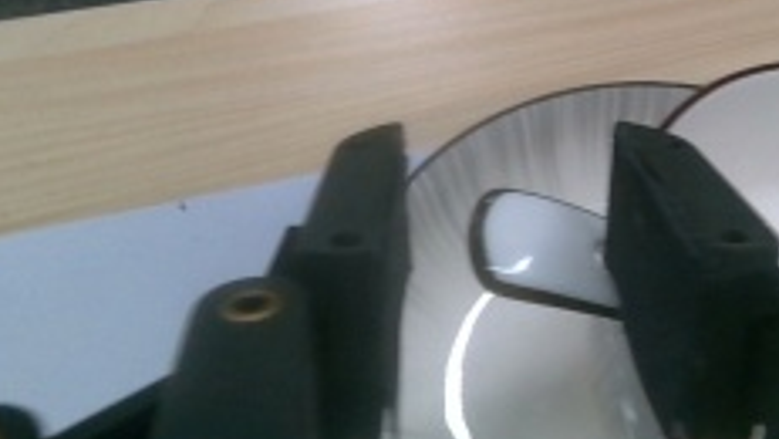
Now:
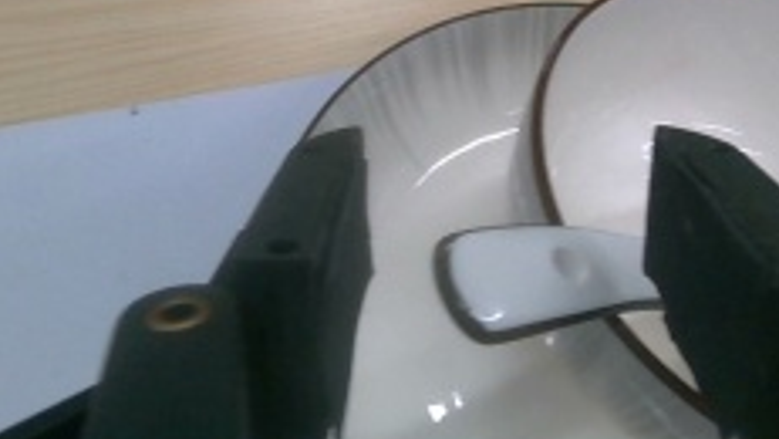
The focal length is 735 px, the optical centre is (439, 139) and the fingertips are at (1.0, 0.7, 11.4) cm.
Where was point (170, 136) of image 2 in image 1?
[220, 234]
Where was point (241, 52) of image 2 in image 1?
[295, 131]
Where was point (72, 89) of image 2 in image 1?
[123, 175]
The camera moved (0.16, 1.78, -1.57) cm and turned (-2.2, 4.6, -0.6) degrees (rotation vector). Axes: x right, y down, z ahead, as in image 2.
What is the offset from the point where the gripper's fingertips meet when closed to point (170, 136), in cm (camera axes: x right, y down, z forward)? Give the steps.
Match in image 1: (220, 234)
Lens distortion: small
Corrected for the turn = (220, 234) rotated by (2.2, -4.6, 0.6) degrees = (154, 205)
Disparity in y = 205 − 136 = 69 px
Pixels from centre = 205 − 139 = 66 px
Depth = (focal length × move down − pixels from centre × move ahead) ÷ disparity = (735 × 1.78 − 66 × (-1.57)) ÷ 69 = (1308.3 − (-103.62)) ÷ 69 = 1411.92 ÷ 69 = 20.5 cm
Right of the camera = (x − centre x) × depth ÷ focal length = (170 − 439) × 20.5 ÷ 735 = -7.5 cm
Down from the camera = (y − centre y) × depth ÷ focal length = (136 − 139) × 20.5 ÷ 735 = -0.1 cm
From the fingertips = (right, down, depth) − fingertips = (-7.5, -0.1, 20.5) − (1.0, 0.7, 11.4) = (-8.5, -0.8, 9.1) cm
Between the fingers? no
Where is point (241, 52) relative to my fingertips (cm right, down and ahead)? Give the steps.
Match in image 1: (295, 131)
Lens distortion: small
Corrected for the turn = (295, 131) rotated by (2.2, -4.6, 0.6) degrees = (233, 100)
Disparity in y = 100 − 52 = 48 px
Pixels from centre = 100 − 139 = -39 px
Depth = (focal length × move down − pixels from centre × move ahead) ÷ disparity = (735 × 1.78 − (-39) × (-1.57)) ÷ 48 = (1308.3 − 61.23) ÷ 48 = 1247.07 ÷ 48 = 26.0 cm
Right of the camera = (x − centre x) × depth ÷ focal length = (241 − 439) × 26.0 ÷ 735 = -7.0 cm
Down from the camera = (y − centre y) × depth ÷ focal length = (52 − 139) × 26.0 ÷ 735 = -3.1 cm
From the fingertips = (right, down, depth) − fingertips = (-7.0, -3.1, 26.0) − (1.0, 0.7, 11.4) = (-8.0, -3.8, 14.6) cm
Between the fingers? no
